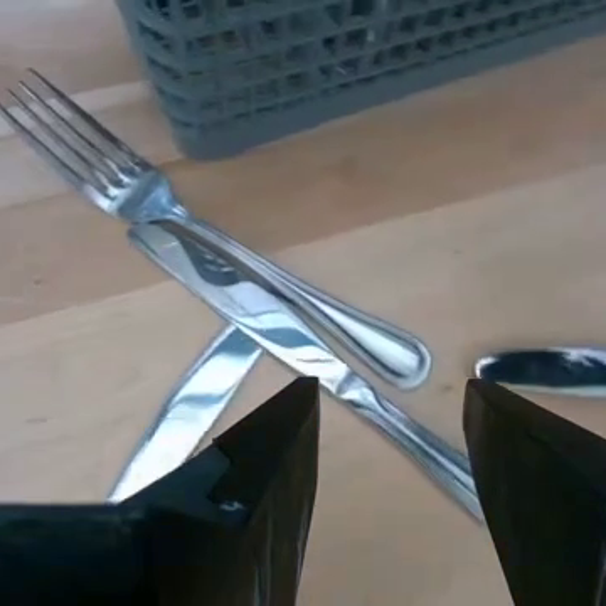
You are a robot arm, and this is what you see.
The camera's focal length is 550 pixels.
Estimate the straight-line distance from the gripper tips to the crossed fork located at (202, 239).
13.4 cm.
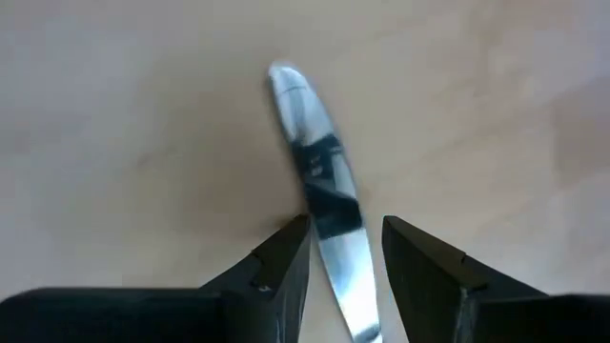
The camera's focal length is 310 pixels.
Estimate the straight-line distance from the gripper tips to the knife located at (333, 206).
0.8 cm.
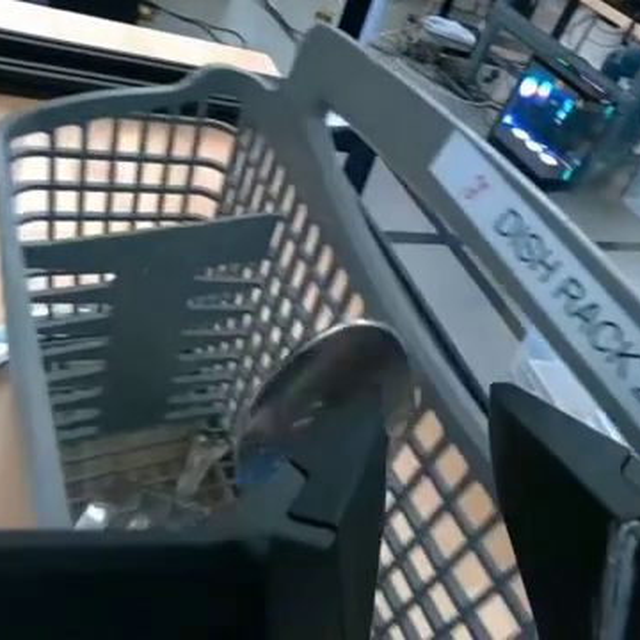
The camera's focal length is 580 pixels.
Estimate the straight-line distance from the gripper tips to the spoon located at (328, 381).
2.9 cm.
